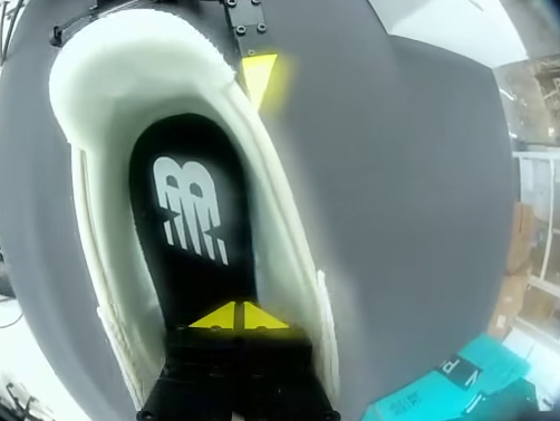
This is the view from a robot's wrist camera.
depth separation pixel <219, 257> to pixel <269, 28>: 3.0 centimeters
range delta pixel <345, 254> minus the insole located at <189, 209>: 6.9 centimeters
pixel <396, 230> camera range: 18.4 centimeters
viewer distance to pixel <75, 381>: 13.2 centimeters
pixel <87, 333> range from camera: 13.4 centimeters
